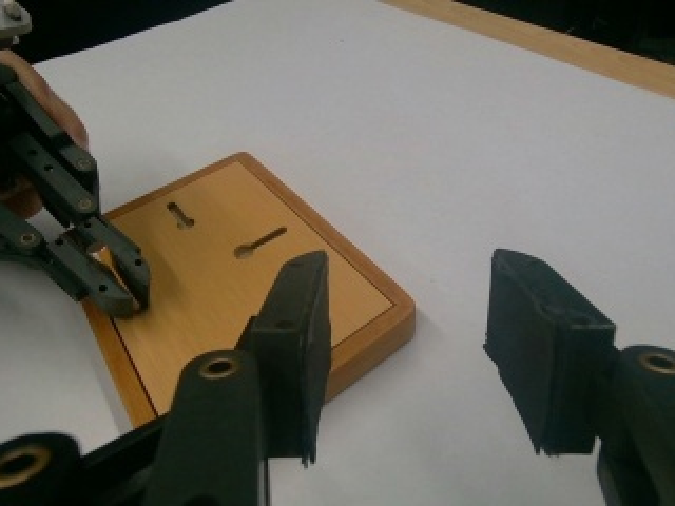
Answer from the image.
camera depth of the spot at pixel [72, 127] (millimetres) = 242
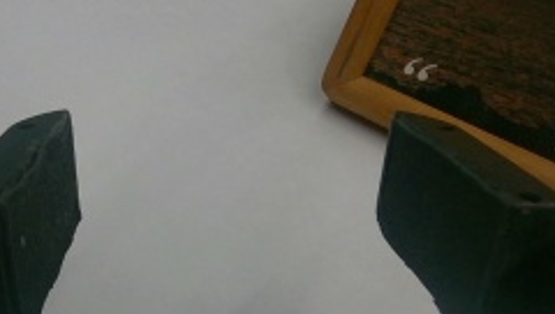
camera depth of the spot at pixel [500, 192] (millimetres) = 81
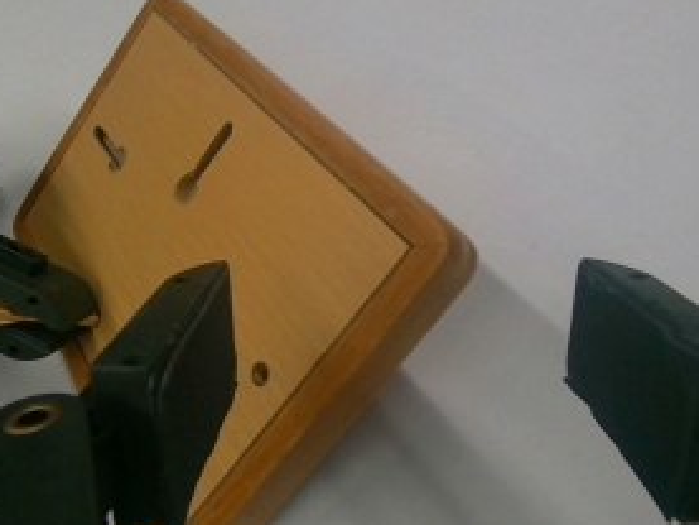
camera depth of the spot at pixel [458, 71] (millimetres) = 260
